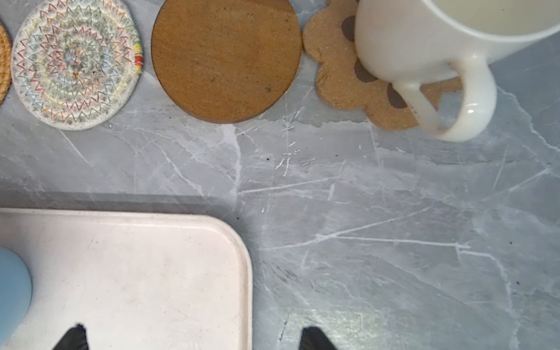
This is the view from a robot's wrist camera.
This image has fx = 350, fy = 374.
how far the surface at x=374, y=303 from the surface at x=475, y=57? 0.157 m
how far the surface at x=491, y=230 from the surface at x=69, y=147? 0.301 m
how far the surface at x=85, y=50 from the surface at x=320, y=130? 0.186 m
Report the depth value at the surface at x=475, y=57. 0.177 m
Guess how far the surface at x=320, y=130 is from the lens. 0.265 m
